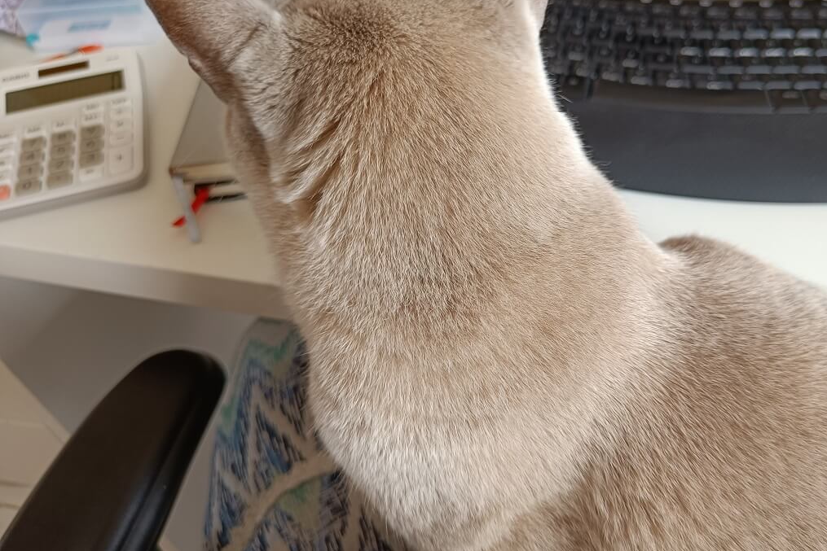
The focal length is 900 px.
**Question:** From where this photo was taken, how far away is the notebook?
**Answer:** 31.5 inches

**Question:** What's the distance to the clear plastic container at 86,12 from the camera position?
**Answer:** 37.4 inches

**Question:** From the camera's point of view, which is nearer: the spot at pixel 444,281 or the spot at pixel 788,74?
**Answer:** the spot at pixel 444,281

